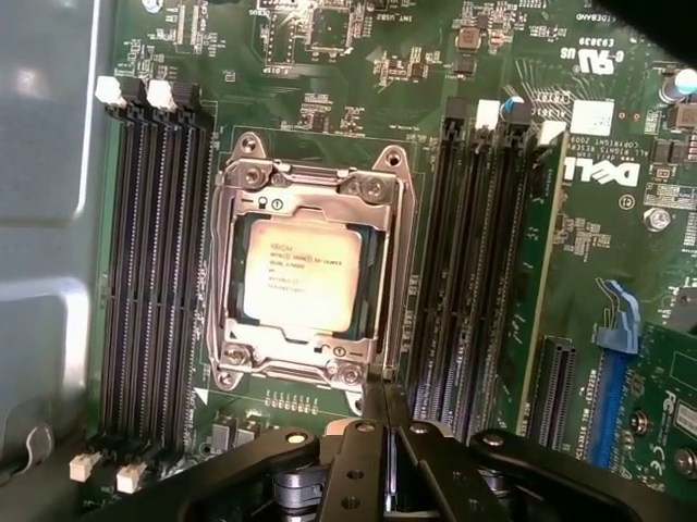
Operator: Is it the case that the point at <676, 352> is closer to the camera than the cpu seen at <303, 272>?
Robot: yes
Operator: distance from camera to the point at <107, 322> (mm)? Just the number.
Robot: 177
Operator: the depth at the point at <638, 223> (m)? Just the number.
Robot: 0.148
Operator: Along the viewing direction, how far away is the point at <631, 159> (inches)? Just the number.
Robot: 5.8
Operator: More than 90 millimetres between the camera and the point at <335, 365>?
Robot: yes
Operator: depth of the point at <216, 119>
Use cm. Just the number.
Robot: 16.7
